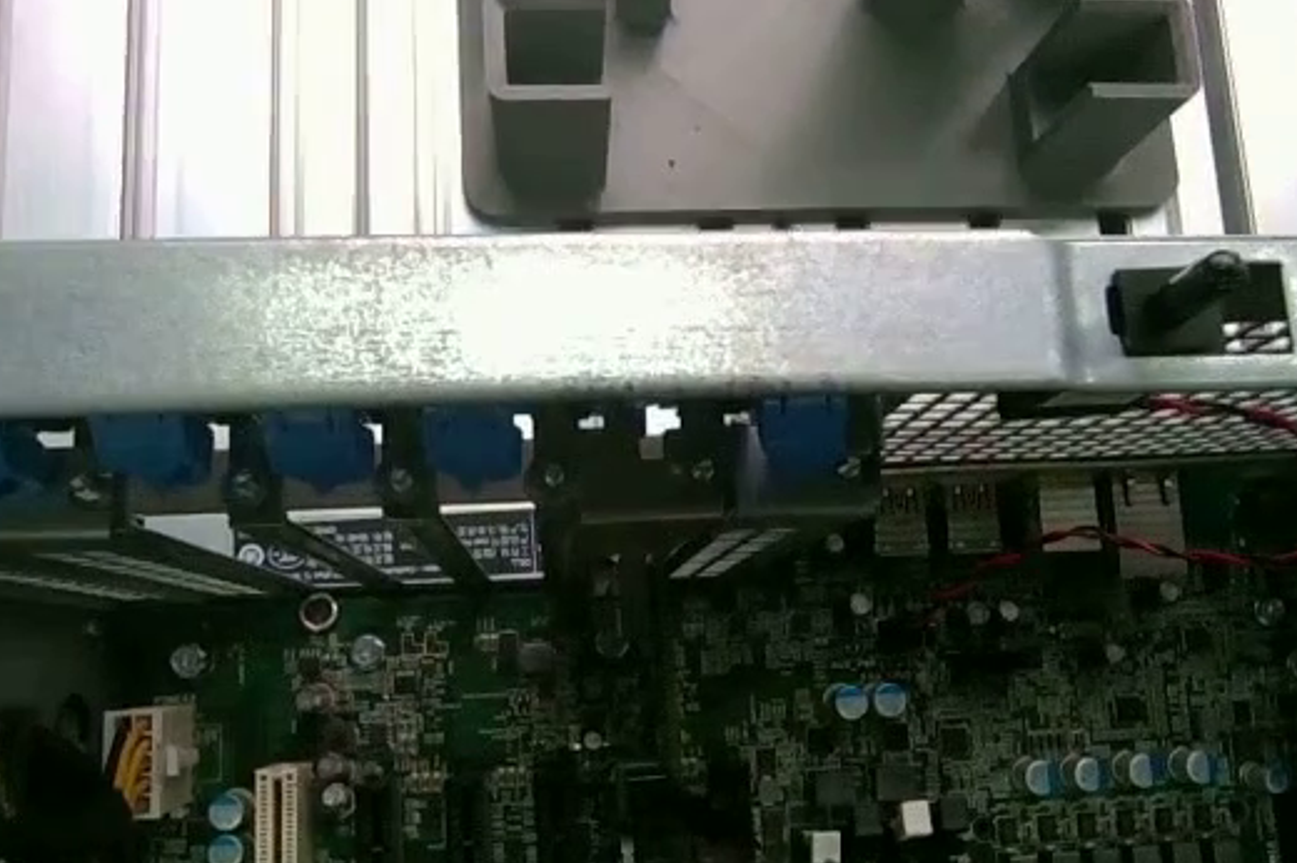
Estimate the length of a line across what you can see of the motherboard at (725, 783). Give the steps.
Physical size ≈ 26.5 cm
Edges: (191, 787), (1294, 780)
Apparent size = √((1294 − 191)² + (787 − 780)²) = 1103 px
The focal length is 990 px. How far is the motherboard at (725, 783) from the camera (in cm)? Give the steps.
Depth = focal length × physical size ÷ apparent size = 990 × 26.5 ÷ 1103 = 23.8 cm
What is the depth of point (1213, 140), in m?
0.297
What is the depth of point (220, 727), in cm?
22.8
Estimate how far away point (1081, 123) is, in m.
0.255
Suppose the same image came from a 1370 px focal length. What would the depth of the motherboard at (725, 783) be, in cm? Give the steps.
Depth = focal length × physical size ÷ apparent size = 1370 × 26.5 ÷ 1103 = 32.9 cm
